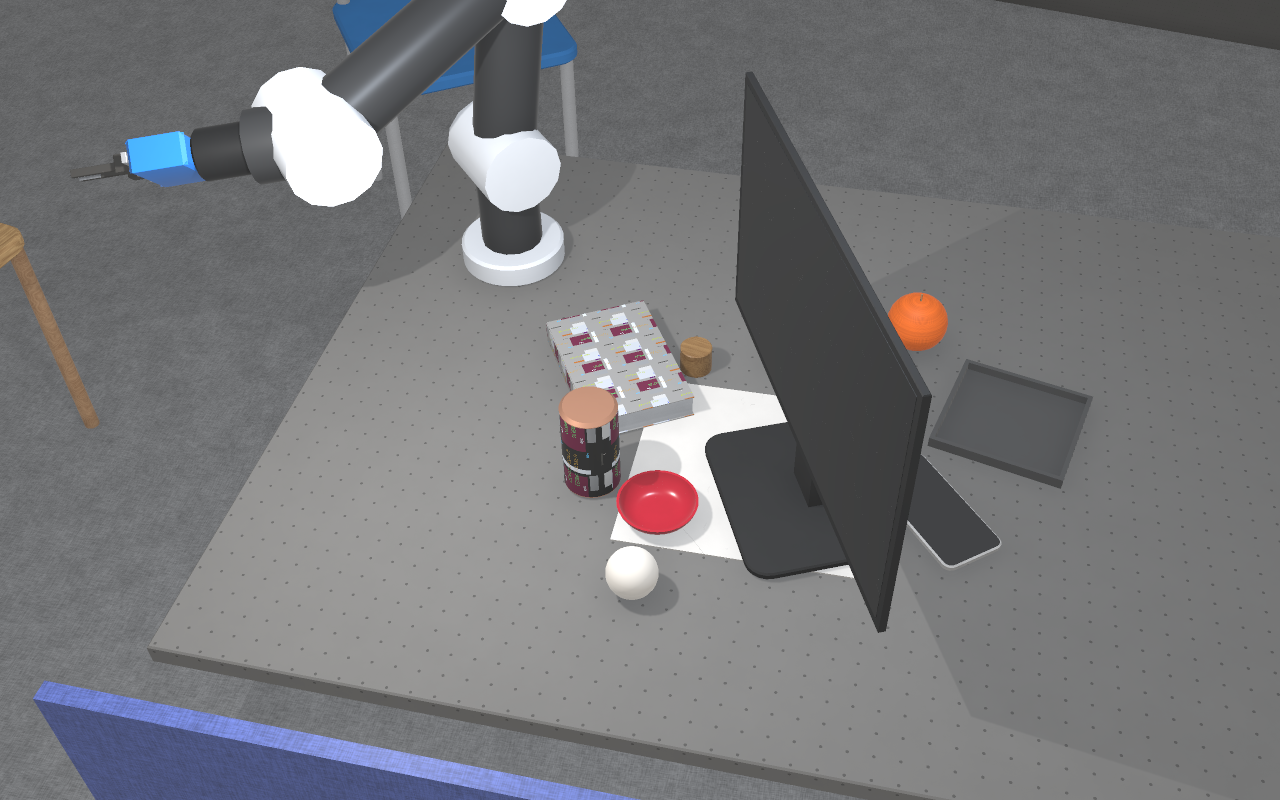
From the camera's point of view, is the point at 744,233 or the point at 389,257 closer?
the point at 744,233

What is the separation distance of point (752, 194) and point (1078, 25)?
258.1 centimetres

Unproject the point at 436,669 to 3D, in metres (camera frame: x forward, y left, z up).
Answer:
(1.324, 0.209, -0.277)

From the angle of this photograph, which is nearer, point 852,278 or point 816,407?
point 852,278

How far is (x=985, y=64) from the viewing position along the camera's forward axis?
347.4cm

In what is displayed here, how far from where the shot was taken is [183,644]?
53.22 inches

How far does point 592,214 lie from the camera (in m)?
1.883

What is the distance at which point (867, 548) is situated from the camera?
1229mm

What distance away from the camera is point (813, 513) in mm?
1451

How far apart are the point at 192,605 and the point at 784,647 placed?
0.634 metres

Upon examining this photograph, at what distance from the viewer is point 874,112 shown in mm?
3312

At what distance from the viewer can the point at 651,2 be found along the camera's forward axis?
12.321ft

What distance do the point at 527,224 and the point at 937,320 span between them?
0.555 m

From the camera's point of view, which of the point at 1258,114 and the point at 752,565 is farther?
the point at 1258,114

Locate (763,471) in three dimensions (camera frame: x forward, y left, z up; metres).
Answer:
(1.498, -0.143, -0.083)

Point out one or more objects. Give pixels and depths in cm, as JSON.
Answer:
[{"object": "tray", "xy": [1011, 423], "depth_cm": 155.9}, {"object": "can", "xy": [590, 441], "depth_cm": 141.8}]

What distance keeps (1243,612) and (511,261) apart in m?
0.989

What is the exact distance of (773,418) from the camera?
5.162ft
